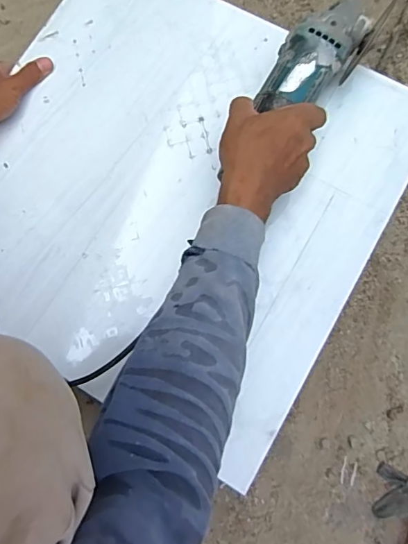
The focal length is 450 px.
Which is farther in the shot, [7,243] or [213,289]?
[7,243]

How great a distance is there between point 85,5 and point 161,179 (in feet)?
0.894

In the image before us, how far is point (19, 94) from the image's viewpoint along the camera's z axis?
0.535 meters

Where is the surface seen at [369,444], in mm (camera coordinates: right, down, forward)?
(207, 214, 599)

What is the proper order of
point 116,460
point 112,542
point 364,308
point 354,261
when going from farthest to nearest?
point 364,308, point 354,261, point 116,460, point 112,542

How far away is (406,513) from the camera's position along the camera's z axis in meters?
0.593

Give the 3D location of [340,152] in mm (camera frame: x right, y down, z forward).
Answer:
(163, -145, 542)

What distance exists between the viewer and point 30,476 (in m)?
0.194

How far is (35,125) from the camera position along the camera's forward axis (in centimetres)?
54.8

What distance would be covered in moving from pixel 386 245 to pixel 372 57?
284 mm

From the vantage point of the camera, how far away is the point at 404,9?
26.59 inches

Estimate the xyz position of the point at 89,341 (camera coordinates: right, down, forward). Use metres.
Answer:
(-0.127, 0.075, 0.504)

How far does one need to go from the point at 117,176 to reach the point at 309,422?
392 mm

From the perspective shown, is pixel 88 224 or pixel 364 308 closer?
pixel 88 224

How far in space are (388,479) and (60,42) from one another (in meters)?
0.698

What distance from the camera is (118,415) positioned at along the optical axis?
1.035ft

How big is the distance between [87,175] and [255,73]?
0.246 m

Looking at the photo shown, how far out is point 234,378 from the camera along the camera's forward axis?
0.348m

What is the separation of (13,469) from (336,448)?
0.496m

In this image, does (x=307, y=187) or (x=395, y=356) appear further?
(x=395, y=356)

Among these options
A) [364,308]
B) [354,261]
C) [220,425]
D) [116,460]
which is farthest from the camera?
[364,308]

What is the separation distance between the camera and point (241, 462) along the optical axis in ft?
1.611

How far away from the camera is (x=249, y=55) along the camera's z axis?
56.2cm
